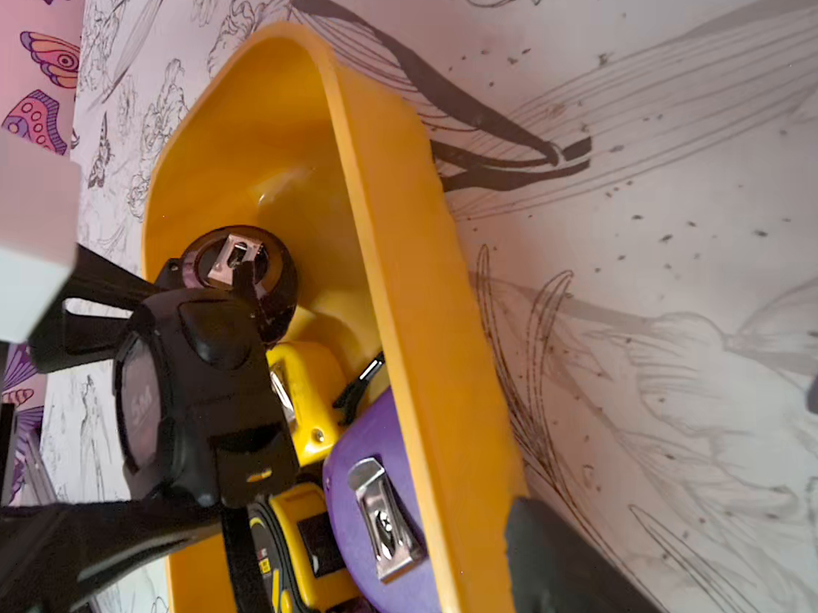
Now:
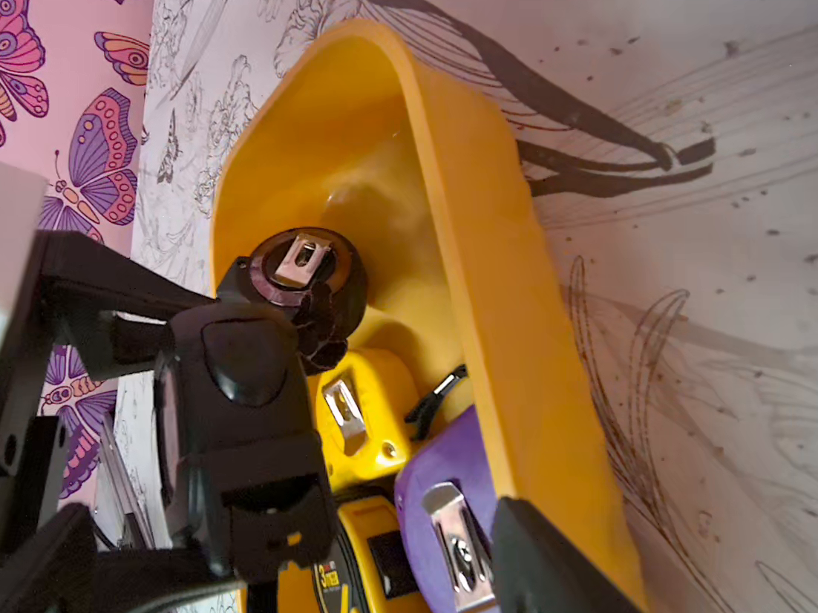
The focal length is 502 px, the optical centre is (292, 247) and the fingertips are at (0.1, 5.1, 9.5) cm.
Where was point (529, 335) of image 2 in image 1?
[438, 312]
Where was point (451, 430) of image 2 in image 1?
[372, 410]
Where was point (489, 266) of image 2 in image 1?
[402, 250]
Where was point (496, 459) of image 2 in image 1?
[409, 432]
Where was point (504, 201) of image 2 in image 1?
[419, 196]
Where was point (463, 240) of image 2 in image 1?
[381, 233]
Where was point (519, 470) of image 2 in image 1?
[430, 441]
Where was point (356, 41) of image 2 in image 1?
[283, 43]
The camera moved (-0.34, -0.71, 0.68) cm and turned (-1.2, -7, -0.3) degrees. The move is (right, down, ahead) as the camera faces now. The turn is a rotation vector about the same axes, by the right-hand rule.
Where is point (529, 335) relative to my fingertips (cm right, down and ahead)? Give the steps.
In image 1: (438, 312)
Lens distortion: small
Corrected for the turn = (438, 312) rotated by (1.2, 7, 0.3) degrees = (507, 305)
Parallax in y = 305 - 335 = -30 px
Pixels from centre = 305 - 247 = 58 px
Depth = (focal length * move down - pixels from centre * move ahead) / parallax = (502 * (-0.71) - 58 * 0.68) / (-30) = (-356.42 - 39.44) / (-30) = -395.86 / (-30) = 13.2 cm
Right of the camera = (x - centre x) * depth / focal length = (529 - 292) * 13.2 / 502 = 6.2 cm
Down from the camera = (y - centre y) * depth / focal length = (335 - 247) * 13.2 / 502 = 2.3 cm
From the fingertips = (right, down, depth) - fingertips = (6.2, 2.3, 13.2) - (0.1, 5.1, 9.5) = (6.1, -2.8, 3.7) cm
Between the fingers? no
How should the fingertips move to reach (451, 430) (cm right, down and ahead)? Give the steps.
In image 1: (372, 410)
Lens distortion: small
Corrected for the turn = (372, 410) rotated by (1.2, 7, 0.3) degrees = (435, 403)
Parallax in y = 403 - 430 = -27 px
Pixels from centre = 403 - 247 = 156 px
Depth = (focal length * move down - pixels from centre * move ahead) / parallax = (502 * (-0.71) - 156 * 0.68) / (-27) = (-356.42 - 106.08) / (-27) = -462.5 / (-27) = 17.1 cm
Right of the camera ~ 5.4 cm
Down from the camera ~ 5.8 cm
From the fingertips = (right, down, depth) - fingertips = (5.4, 5.8, 17.1) - (0.1, 5.1, 9.5) = (5.3, 0.7, 7.6) cm
Between the fingers? no
